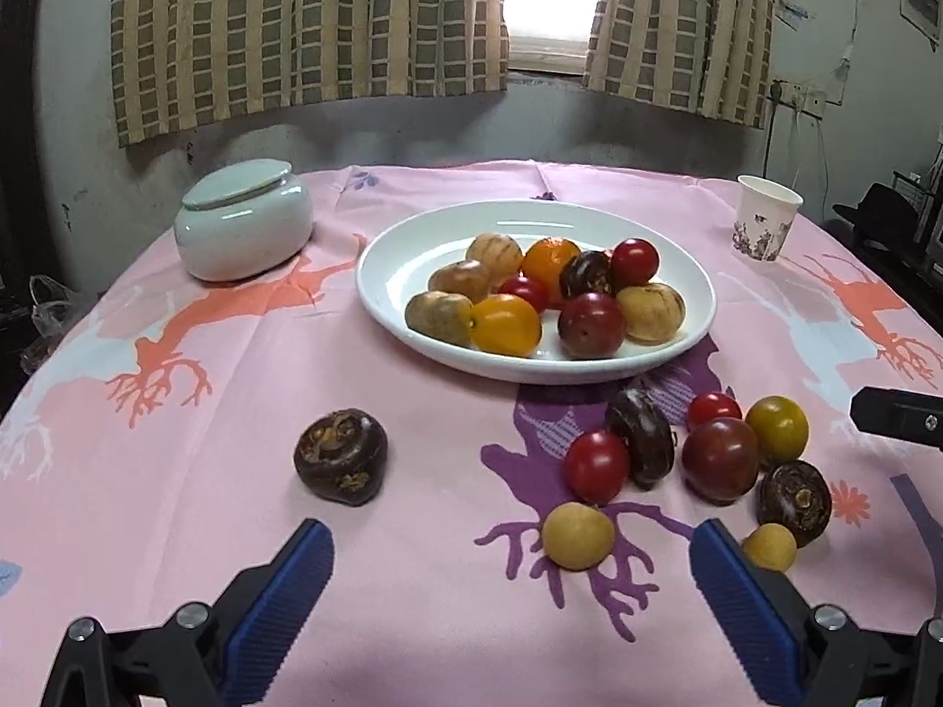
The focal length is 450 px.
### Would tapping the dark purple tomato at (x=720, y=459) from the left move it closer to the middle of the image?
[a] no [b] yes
[a] no

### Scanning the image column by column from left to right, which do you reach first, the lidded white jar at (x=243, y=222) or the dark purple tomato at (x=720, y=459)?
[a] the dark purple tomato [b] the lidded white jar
[b] the lidded white jar

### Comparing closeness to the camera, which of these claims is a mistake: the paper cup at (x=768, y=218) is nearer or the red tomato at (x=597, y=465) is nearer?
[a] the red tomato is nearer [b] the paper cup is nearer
[b] the paper cup is nearer

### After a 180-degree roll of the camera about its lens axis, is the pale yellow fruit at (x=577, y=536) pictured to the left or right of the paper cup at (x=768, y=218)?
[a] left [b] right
[b] right

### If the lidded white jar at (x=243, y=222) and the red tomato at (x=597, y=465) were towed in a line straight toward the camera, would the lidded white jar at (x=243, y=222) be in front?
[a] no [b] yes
[a] no

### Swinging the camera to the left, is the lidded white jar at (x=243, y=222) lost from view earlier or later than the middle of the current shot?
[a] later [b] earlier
[a] later

